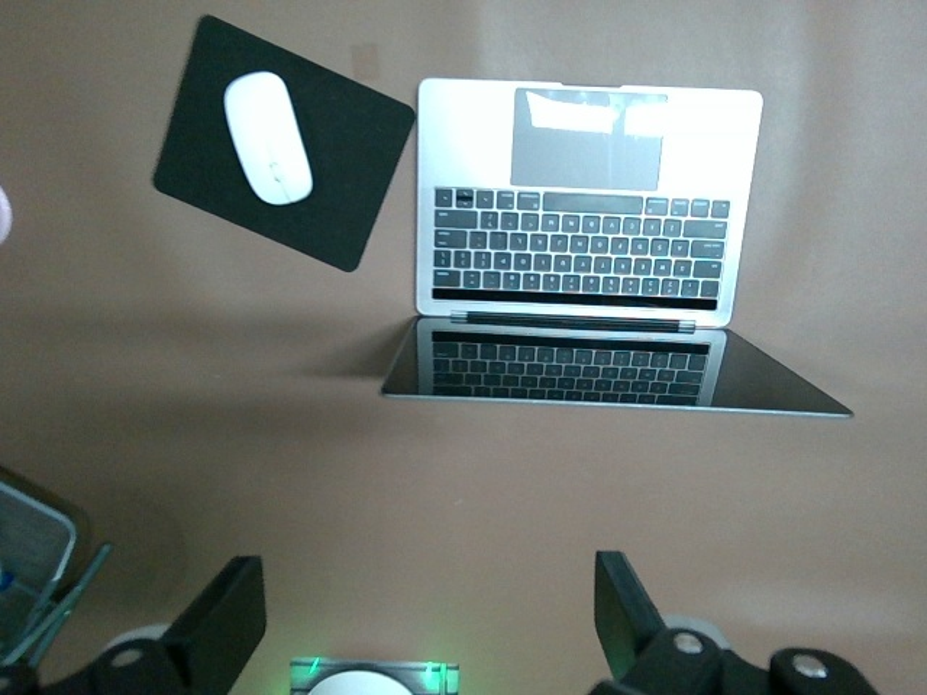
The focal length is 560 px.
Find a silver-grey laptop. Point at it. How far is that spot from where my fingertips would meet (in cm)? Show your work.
Where the fingertips would meet: pixel (432, 565), depth ≈ 16.4 cm
Silver-grey laptop: pixel (584, 209), depth ≈ 51.6 cm
Forward = object depth − fingertip depth = 51.6 − 16.4 = 35.2 cm
Right of the fingertips ≈ 11.8 cm
Down from the fingertips ≈ -19.5 cm
Distance = √(forward² + right² + down²) = √(35.2² + 11.8² + (-19.5)²) = 41.9 cm
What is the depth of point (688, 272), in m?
0.529
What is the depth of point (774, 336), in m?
0.548
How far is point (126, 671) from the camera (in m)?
0.099
